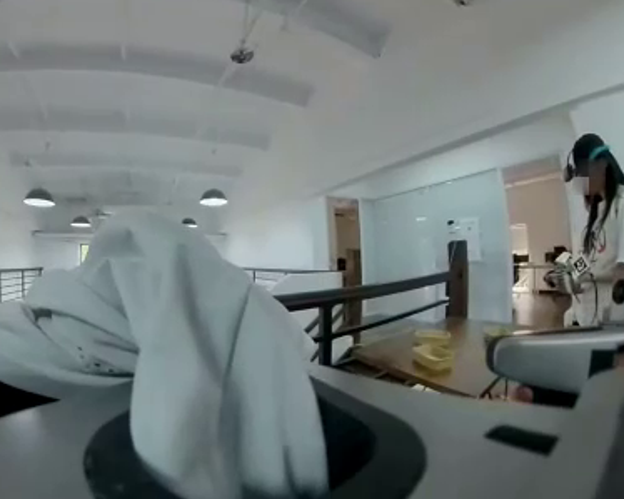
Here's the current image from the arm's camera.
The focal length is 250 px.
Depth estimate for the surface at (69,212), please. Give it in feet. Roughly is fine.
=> 16 ft
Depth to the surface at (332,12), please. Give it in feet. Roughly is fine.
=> 7 ft
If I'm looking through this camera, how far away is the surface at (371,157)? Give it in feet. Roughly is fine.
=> 10 ft
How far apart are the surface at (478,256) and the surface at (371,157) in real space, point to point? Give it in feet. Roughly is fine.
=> 7 ft
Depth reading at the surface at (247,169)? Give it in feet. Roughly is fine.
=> 19 ft
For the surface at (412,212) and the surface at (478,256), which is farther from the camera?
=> The surface at (412,212)
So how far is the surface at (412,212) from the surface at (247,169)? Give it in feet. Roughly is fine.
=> 12 ft
